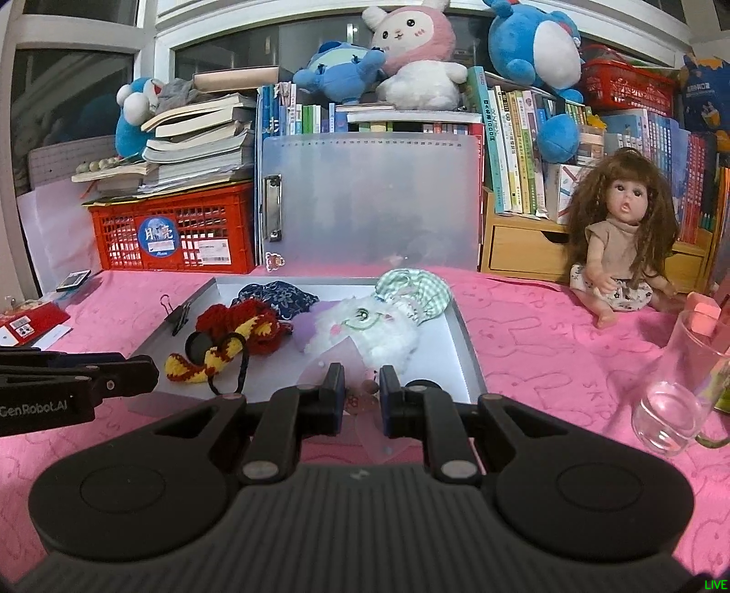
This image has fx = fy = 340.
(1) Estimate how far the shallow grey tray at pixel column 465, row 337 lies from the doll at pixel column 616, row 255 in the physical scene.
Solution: Close to 291 millimetres.
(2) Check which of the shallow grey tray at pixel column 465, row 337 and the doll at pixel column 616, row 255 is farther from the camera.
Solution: The doll is more distant.
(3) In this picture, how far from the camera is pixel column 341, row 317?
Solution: About 282 millimetres.
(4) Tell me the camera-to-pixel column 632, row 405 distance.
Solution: It's 221 millimetres away.
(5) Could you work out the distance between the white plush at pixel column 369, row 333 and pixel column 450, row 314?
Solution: Estimated: 126 millimetres.
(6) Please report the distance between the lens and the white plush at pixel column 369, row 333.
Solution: The white plush at pixel column 369, row 333 sits about 275 millimetres away.
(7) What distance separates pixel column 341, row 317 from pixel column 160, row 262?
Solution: Roughly 459 millimetres in a straight line.
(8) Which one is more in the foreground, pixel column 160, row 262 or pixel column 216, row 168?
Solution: It looks like pixel column 216, row 168 is nearer.
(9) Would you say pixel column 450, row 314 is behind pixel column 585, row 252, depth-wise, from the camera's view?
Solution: no
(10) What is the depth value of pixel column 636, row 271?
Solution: Somewhere near 373 millimetres.
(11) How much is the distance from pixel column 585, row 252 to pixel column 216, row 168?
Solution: About 573 millimetres, straight-line.
